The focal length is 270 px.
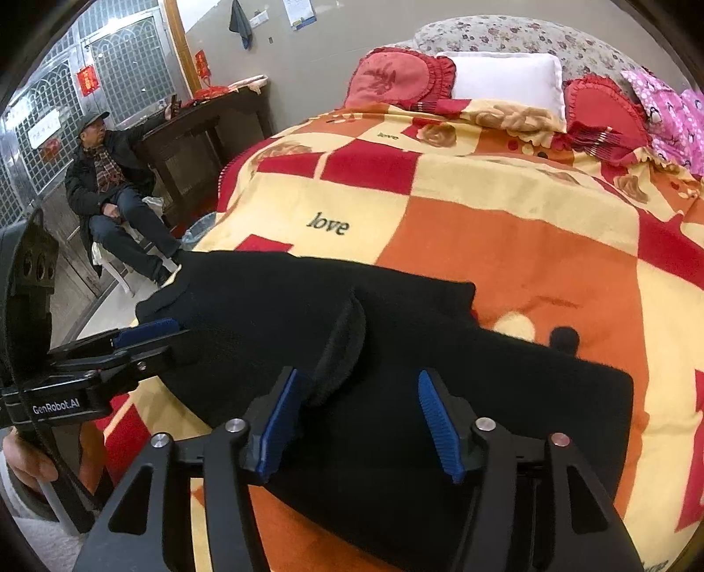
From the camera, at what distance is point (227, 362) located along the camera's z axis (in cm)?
16.8

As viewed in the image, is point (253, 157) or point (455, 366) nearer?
point (455, 366)

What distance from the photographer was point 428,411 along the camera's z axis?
9.5cm

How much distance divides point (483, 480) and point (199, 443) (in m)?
0.082

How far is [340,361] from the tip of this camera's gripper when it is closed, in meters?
0.012

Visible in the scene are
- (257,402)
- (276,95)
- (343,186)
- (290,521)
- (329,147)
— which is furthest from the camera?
(276,95)

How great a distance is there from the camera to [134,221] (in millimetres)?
990

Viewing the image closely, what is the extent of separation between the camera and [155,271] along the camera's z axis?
1.108 meters

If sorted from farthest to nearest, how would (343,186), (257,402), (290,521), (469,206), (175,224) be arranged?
(175,224) → (343,186) → (469,206) → (290,521) → (257,402)

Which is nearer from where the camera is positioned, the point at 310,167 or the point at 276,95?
the point at 310,167

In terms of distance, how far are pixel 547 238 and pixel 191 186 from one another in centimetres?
259.8

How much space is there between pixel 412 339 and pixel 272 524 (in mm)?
132

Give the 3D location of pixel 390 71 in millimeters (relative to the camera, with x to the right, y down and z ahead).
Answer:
(103, -716, 611)

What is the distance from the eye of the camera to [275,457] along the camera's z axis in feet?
0.233

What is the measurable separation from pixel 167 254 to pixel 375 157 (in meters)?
1.354

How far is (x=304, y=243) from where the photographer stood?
268 millimetres

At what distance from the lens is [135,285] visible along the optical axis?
52.45 inches

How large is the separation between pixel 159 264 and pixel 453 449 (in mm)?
1514

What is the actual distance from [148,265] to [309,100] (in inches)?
50.65

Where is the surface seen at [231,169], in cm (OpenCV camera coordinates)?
(-32.9, -34.8, 59.6)

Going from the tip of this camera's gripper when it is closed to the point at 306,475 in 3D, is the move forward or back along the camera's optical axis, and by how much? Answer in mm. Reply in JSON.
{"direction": "back", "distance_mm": 23}

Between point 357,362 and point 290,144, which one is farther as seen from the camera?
point 290,144

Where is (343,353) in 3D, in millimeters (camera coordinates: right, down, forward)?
(-6, 25, 132)

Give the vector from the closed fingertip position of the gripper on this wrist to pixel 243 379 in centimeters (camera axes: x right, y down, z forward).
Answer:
(-7.4, 1.3, 2.9)

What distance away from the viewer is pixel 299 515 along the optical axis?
11.2 cm

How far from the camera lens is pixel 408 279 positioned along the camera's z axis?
0.550 feet

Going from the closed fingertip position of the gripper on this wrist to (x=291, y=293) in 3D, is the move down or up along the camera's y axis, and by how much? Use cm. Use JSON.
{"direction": "up", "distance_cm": 4.3}
